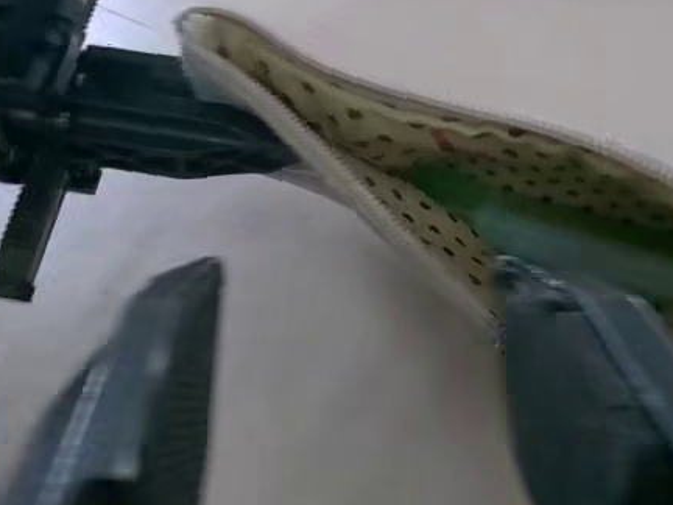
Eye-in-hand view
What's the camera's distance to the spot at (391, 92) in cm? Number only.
15.6
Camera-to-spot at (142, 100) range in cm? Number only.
17.2
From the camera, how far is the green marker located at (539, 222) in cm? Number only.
17.3
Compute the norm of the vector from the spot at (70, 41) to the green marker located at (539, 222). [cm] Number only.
14.0
